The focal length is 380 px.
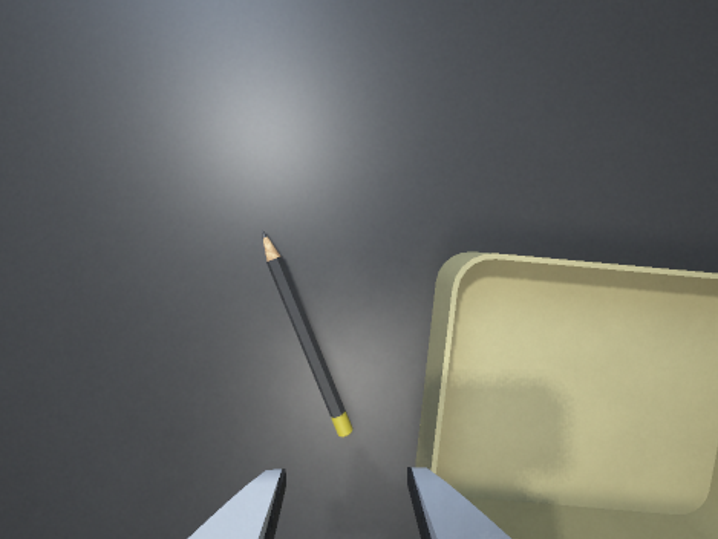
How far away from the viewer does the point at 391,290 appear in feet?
0.78

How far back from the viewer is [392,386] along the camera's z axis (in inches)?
9.52

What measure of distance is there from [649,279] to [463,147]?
142 millimetres

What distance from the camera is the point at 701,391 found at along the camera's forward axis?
0.24 metres

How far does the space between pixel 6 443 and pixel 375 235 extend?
0.907ft

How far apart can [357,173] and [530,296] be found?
0.432 feet

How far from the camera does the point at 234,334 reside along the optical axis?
236mm

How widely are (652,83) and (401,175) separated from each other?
159 mm

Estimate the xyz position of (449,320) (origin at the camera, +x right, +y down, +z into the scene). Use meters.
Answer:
(0.048, 0.028, 0.202)

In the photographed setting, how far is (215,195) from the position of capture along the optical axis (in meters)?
0.23

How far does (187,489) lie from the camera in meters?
0.24

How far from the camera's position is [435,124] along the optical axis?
0.23 metres

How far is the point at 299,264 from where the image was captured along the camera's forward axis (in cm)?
23.4

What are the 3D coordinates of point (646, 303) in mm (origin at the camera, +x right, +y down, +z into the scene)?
(179, 22, 240)
